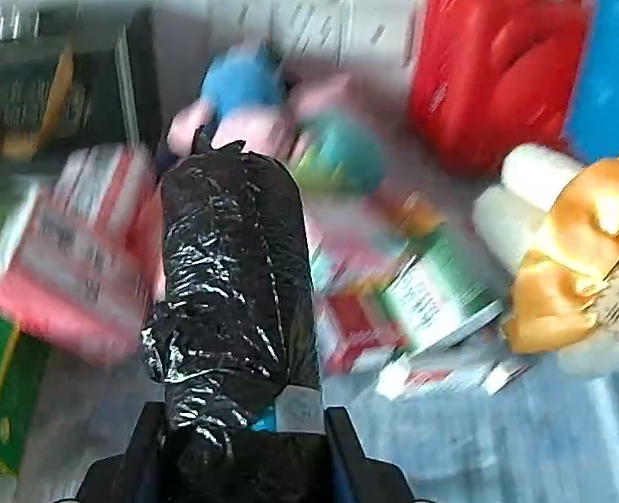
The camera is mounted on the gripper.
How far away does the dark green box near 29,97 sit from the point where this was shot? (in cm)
Depth: 43.0 centimeters.
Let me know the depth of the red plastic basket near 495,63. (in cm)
It's 49.7 centimeters away.
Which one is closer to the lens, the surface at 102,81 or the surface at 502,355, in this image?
It looks like the surface at 502,355 is nearer.
